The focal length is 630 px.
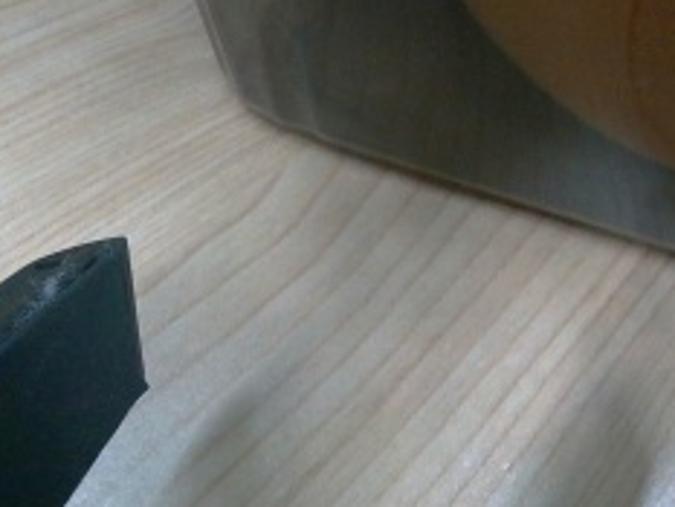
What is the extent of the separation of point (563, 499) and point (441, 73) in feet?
0.246

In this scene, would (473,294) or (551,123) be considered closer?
(551,123)

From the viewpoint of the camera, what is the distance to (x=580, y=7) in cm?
7.8

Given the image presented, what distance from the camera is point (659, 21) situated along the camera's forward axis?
0.075m

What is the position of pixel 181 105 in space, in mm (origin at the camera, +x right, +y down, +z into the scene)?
(-36, -35, 151)

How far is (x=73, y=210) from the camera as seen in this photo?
13.7 cm

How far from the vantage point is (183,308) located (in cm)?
12.6

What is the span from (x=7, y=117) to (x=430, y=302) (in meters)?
0.106

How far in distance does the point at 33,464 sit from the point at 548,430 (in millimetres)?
83

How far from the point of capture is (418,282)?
0.127m

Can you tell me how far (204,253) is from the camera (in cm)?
13.1

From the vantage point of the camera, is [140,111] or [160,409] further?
[140,111]

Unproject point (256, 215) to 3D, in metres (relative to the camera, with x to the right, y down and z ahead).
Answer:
(-0.017, -0.008, 0.136)

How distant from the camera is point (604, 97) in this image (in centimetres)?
8.7

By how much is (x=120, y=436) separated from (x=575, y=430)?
0.081m

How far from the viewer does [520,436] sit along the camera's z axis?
112 millimetres

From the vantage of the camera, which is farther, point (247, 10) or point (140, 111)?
point (140, 111)
